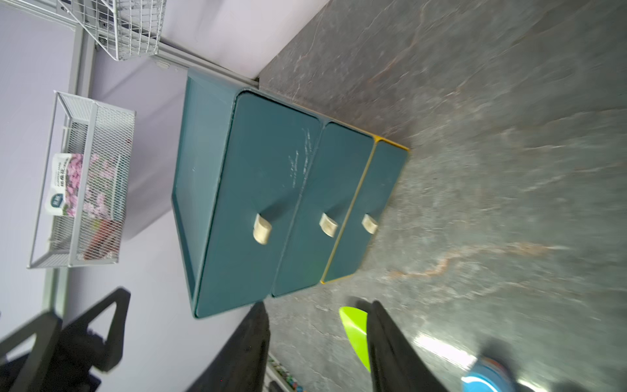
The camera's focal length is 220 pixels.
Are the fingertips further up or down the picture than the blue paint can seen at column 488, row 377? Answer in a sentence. The fingertips are further up in the picture.
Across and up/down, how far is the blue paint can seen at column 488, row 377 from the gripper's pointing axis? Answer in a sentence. Move the gripper 148 mm right and 131 mm down.
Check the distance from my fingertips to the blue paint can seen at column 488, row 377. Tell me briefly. approx 202 mm
